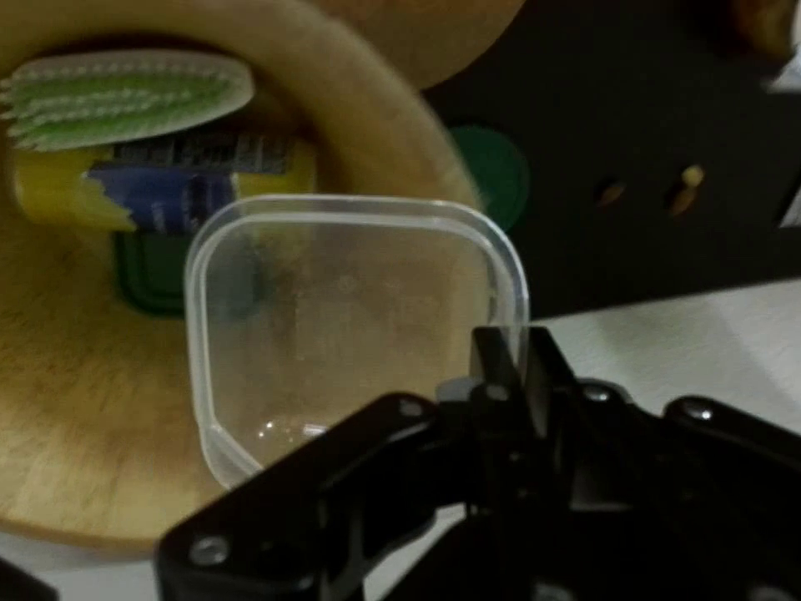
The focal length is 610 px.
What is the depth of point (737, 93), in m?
0.369
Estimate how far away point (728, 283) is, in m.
0.465
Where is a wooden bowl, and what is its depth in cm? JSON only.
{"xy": [27, 431], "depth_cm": 33.6}
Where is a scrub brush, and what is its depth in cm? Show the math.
Location: (90, 98)
Edges: (9, 109), (251, 77)
Size in the image = √((251 - 9)² + (109 - 77)²) = 244 px
Real size ≈ 10.5 cm
Depth = focal length × real size / size in the image = 610 × 10.5 / 244 = 26.2 cm
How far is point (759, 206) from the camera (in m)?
0.423
